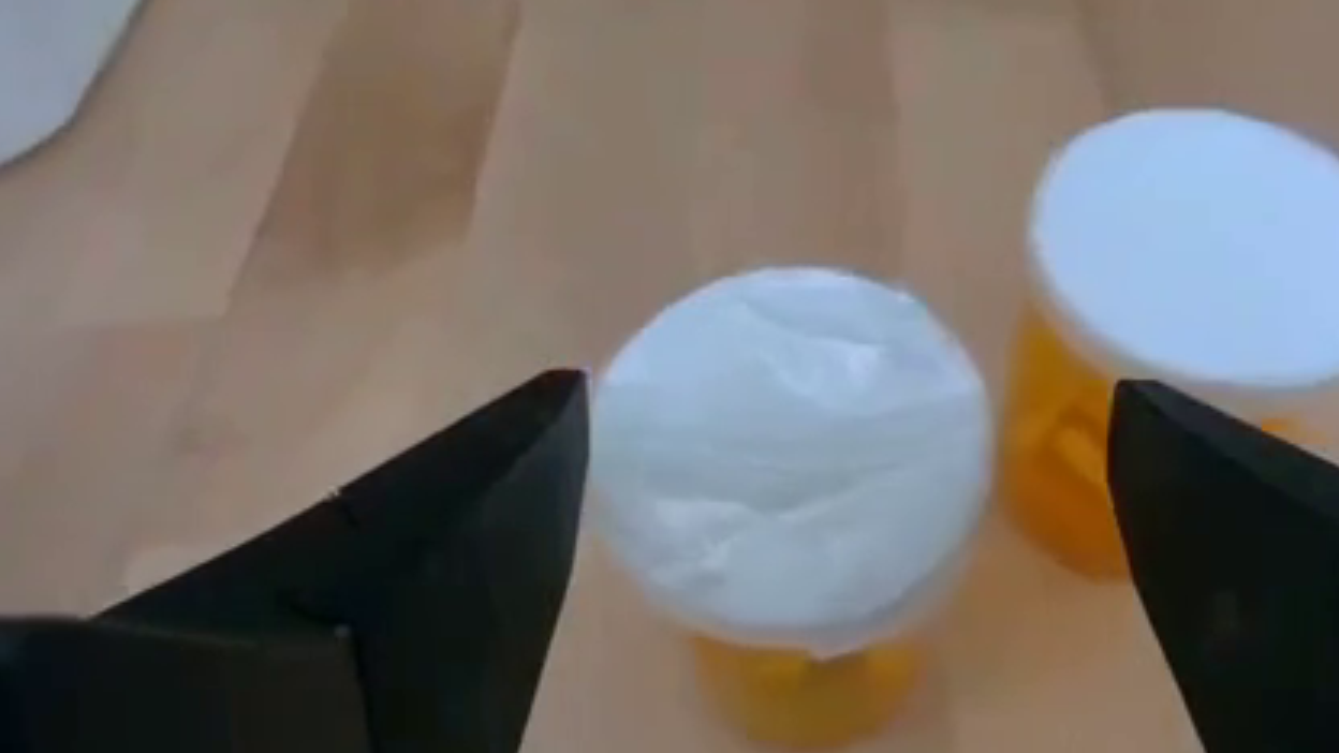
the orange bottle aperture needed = 4 cm
